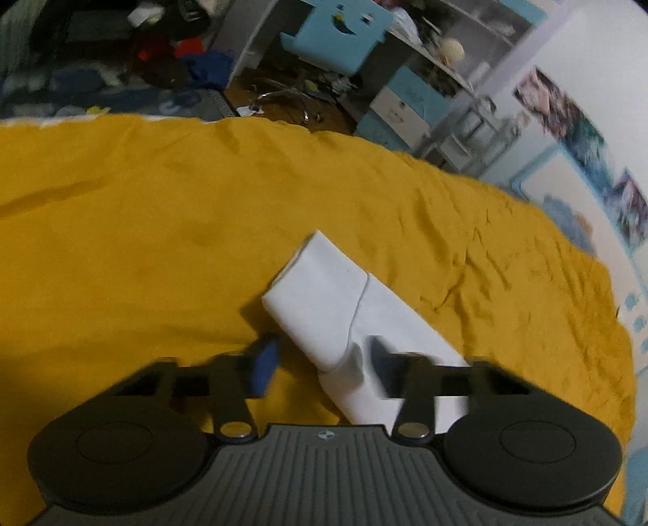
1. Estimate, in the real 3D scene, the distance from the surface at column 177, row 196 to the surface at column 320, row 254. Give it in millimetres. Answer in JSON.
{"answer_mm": 96}
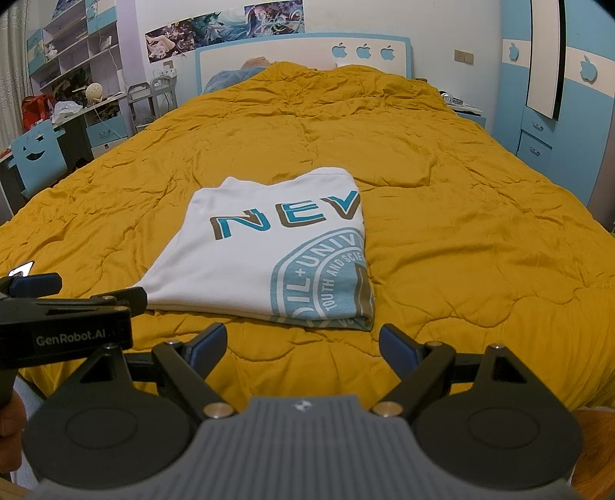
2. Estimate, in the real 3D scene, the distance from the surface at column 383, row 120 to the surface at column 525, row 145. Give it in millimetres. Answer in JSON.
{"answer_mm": 1449}
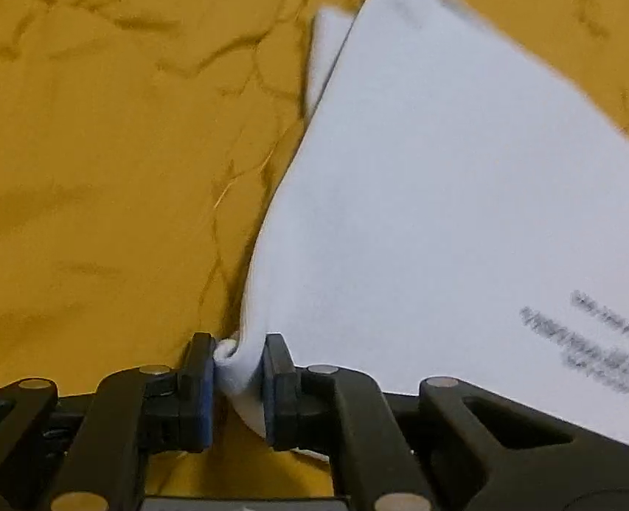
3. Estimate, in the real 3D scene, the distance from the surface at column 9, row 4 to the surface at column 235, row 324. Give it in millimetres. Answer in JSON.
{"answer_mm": 176}
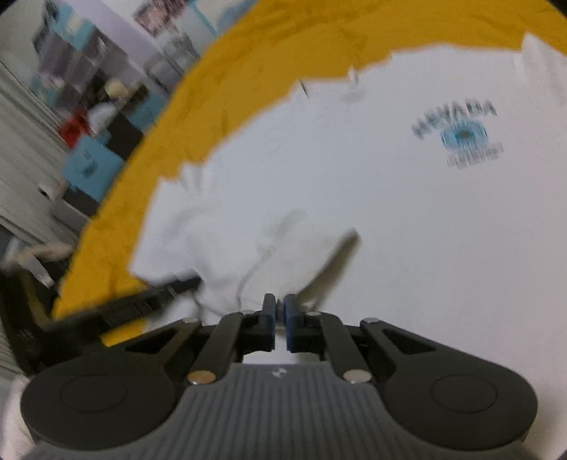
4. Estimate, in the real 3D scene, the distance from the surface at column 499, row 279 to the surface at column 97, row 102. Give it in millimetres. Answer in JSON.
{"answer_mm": 2937}
